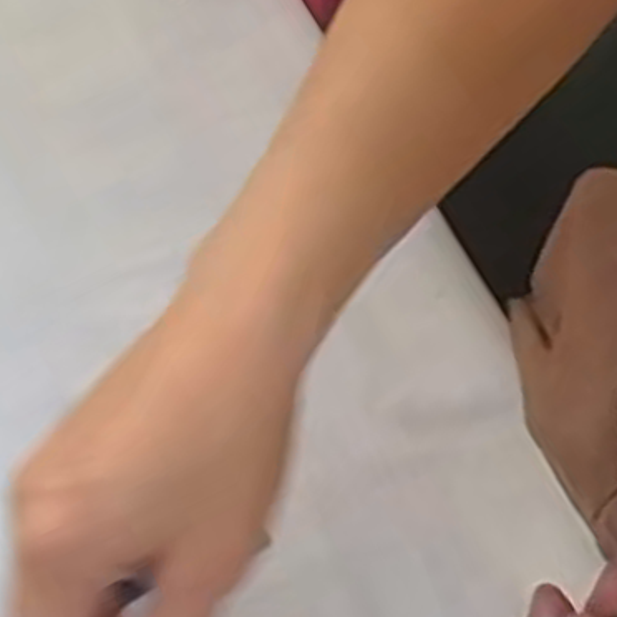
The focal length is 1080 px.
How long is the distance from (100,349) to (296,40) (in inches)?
8.60

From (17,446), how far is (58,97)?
0.209m

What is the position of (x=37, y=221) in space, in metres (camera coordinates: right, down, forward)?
(-0.131, -0.042, 0.508)

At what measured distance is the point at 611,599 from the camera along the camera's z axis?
0.316 metres

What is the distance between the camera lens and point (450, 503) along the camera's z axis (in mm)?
444

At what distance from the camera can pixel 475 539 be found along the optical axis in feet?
1.425

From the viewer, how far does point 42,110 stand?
21.71 inches

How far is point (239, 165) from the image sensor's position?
536mm

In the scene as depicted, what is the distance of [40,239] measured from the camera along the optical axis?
19.73 inches

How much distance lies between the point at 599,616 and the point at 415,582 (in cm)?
11.4

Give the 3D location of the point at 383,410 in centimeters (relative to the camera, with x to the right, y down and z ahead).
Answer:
(3.0, 4.2, 46.5)

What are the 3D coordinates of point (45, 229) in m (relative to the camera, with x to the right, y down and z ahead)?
(-0.126, -0.038, 0.505)

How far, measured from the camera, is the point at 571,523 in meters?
0.436

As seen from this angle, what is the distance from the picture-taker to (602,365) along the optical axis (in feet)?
1.251

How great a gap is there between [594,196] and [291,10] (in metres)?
0.240

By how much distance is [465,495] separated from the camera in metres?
0.446
